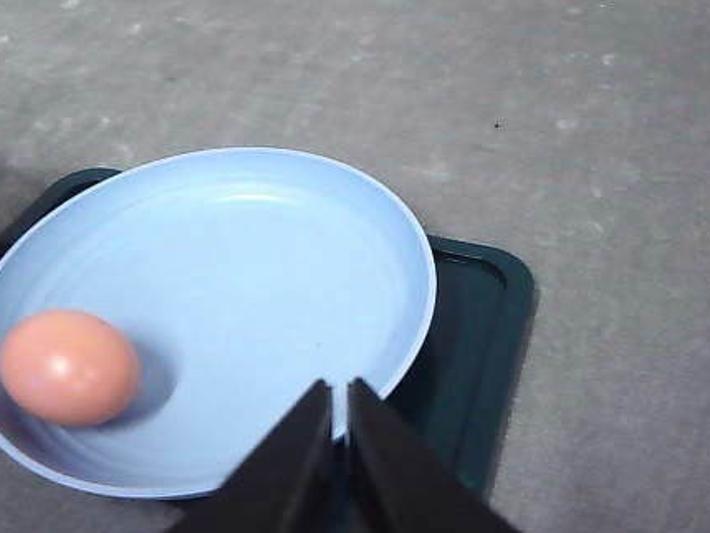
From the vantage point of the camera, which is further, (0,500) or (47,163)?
(47,163)

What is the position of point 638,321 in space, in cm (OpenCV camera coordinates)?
(12.7, 2.5, 34.3)

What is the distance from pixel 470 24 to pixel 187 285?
1.033 ft

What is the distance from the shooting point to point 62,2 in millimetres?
607

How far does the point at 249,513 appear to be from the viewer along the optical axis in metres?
0.082

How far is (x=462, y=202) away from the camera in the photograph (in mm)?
405

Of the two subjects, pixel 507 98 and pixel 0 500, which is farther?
pixel 507 98

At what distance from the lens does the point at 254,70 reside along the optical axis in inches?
20.31

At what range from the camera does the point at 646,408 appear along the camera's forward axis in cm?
31.1

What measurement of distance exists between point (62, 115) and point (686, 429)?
0.406 meters

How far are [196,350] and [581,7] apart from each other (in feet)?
1.315

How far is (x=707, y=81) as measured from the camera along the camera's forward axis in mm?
475

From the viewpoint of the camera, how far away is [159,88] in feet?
1.654

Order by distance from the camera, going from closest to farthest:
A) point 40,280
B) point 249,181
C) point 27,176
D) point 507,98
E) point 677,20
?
point 40,280, point 249,181, point 27,176, point 507,98, point 677,20

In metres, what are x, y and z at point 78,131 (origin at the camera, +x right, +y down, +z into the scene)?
(-0.177, -0.086, 0.472)

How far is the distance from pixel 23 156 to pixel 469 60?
297 mm

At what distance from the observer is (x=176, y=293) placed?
1.161 feet

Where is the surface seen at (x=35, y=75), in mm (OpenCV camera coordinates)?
(-229, -137, 526)

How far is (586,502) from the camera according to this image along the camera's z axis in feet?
0.932

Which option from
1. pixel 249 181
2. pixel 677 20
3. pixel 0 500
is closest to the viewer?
pixel 0 500

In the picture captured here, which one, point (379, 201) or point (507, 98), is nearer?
point (379, 201)

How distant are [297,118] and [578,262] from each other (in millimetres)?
200

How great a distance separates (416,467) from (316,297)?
0.256 metres
